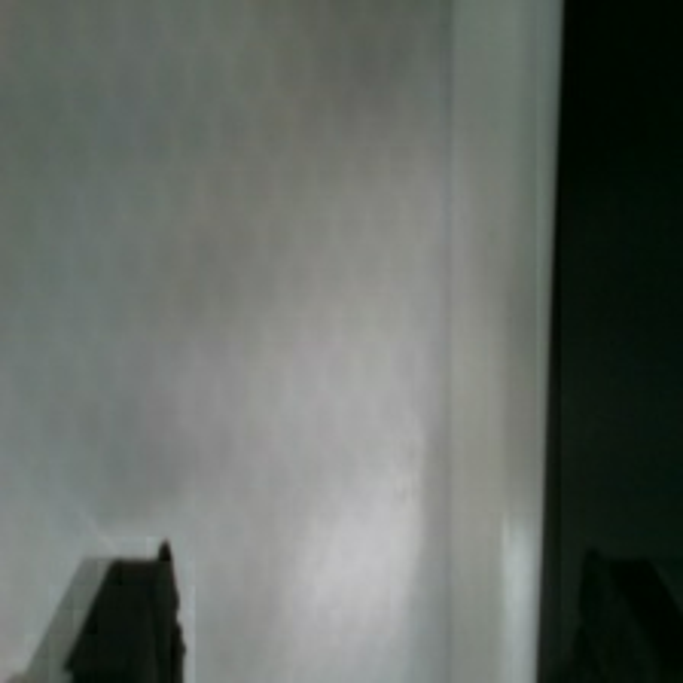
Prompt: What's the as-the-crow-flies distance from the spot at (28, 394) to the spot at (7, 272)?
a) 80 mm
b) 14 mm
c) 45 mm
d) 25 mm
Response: b

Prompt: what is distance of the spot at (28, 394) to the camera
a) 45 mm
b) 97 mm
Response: b

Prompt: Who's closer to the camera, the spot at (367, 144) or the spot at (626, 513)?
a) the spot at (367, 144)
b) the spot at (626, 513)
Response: a

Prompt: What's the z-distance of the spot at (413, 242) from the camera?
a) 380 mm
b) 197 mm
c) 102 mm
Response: c

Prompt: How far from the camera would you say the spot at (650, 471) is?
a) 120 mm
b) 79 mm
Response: a

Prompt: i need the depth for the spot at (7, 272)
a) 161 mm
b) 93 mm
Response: b

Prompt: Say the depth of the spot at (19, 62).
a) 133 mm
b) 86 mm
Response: b

